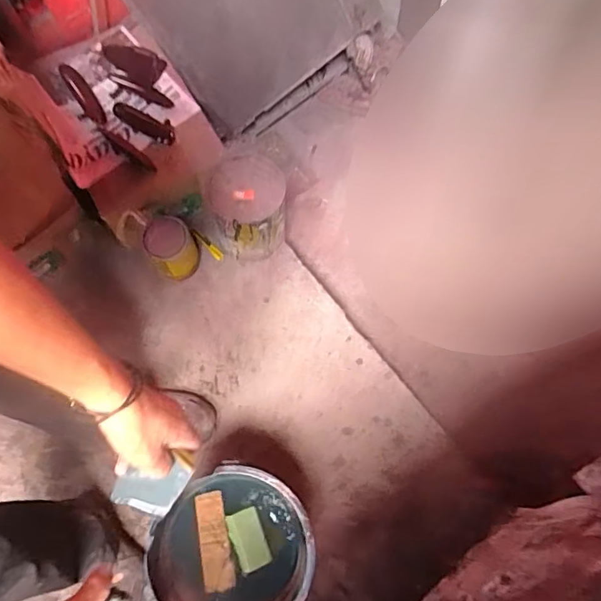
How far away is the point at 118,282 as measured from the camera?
1106 mm

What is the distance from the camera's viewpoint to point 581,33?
39.62 inches

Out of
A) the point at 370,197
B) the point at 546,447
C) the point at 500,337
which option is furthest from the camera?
the point at 370,197

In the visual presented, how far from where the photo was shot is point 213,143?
104.0 cm

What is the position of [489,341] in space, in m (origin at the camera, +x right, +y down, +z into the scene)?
(0.412, 0.090, 1.097)

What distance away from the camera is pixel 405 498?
3.400 ft

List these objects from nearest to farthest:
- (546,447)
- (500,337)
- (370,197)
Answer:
(546,447)
(500,337)
(370,197)

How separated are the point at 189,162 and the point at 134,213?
15.7 cm

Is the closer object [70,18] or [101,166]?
[101,166]

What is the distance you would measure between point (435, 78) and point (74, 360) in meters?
1.14

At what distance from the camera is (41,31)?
1.16 m

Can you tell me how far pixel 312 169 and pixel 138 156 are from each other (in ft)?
1.53

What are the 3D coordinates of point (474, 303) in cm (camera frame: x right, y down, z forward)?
(39.6, 0.7, 114.1)

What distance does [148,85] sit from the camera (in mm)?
1069

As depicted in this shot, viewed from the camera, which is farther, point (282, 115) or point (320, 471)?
point (282, 115)

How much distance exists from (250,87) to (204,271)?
48.2 cm

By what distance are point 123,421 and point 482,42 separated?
1113 mm

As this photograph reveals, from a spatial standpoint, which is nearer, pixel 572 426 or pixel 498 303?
pixel 572 426

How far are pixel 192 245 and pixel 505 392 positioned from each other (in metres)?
0.75

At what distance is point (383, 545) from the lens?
100.4cm

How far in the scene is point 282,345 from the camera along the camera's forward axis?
3.551 feet

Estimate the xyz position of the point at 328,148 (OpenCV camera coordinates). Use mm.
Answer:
(74, -401, 1314)

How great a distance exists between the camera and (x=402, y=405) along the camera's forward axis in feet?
3.42
